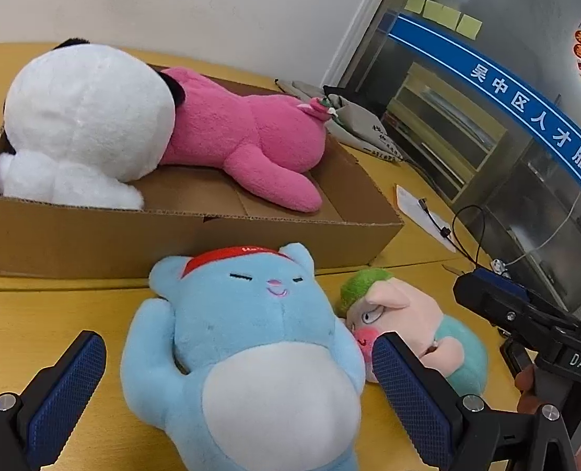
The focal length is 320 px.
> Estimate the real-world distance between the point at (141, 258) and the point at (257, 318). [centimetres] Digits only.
10.8
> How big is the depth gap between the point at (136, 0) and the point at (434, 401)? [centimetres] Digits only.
47.1
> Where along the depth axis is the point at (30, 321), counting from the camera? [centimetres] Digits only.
16.8
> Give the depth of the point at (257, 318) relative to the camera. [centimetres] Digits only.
17.0
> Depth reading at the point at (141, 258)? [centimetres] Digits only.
21.9
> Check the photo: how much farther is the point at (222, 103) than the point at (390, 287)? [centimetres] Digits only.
7.1
